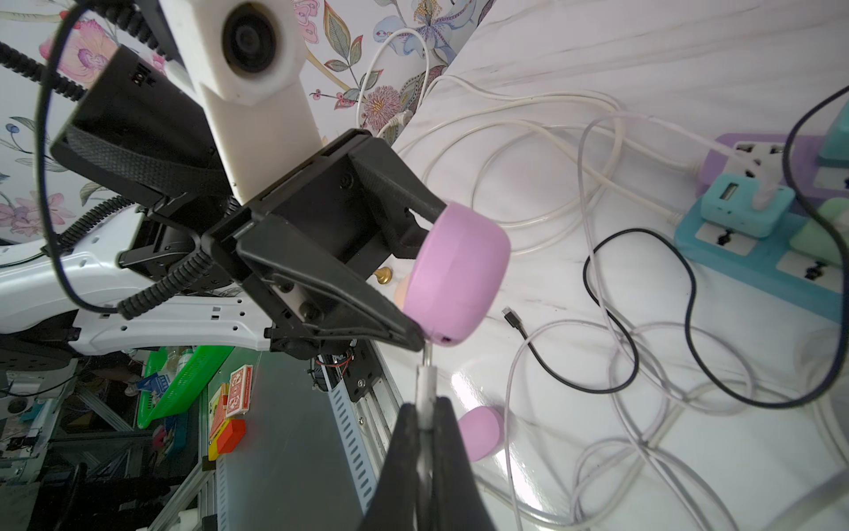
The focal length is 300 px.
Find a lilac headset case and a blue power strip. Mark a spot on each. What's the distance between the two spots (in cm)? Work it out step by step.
Lilac headset case: pixel (464, 255), depth ≈ 9.1 cm
Blue power strip: pixel (762, 262), depth ≈ 22.3 cm
Offset across the image ≈ 24.7 cm
Depth offset = 22.3 − 9.1 = 13.2 cm
Straight-line distance = √(offset across the image² + depth offset²) = √(24.7² + 13.2²) = 28.0 cm
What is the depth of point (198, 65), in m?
0.094
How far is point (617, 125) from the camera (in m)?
0.344
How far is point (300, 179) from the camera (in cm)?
13.9
